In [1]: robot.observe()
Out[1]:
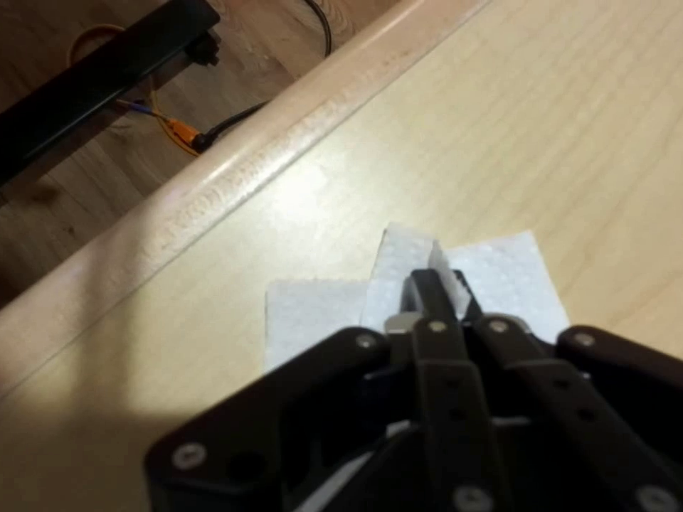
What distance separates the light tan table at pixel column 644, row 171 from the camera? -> 0.200 m
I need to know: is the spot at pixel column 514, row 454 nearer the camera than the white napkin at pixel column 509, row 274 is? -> yes
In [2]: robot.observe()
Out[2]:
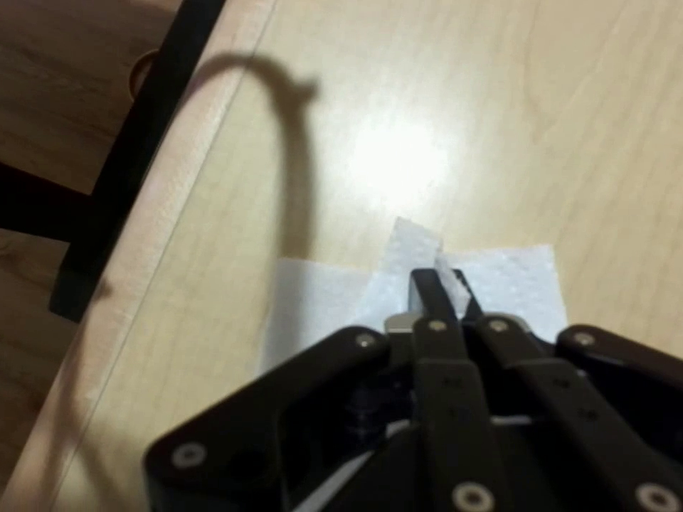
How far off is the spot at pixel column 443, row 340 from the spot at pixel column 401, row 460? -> 0.041 m
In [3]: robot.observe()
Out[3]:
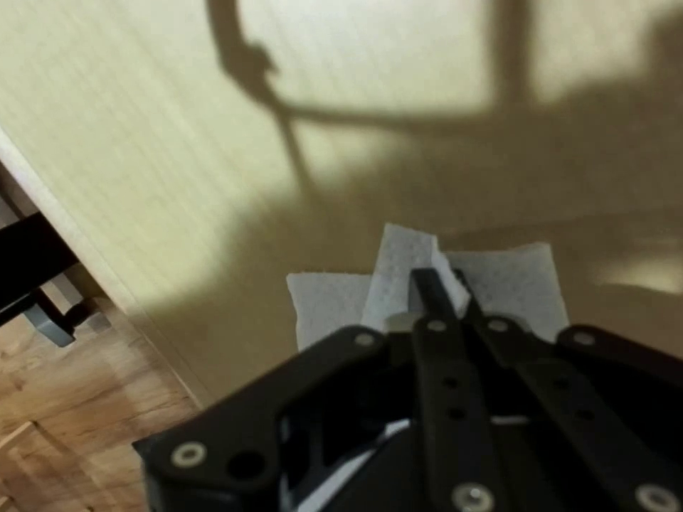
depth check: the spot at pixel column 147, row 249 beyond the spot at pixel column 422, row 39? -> yes
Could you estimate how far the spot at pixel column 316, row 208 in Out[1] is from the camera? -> 0.185 m
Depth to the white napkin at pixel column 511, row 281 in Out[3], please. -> 0.164 m
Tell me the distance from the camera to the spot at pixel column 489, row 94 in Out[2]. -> 0.189 m
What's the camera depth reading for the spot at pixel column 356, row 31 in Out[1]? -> 1.042 m
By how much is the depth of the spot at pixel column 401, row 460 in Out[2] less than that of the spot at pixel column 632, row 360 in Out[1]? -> 0.024 m
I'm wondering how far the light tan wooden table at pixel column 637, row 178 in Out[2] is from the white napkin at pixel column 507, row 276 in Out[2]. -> 0.057 m
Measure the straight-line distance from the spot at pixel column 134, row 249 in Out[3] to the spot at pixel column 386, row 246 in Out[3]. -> 0.111 m
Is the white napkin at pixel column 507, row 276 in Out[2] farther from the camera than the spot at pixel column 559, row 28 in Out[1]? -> no
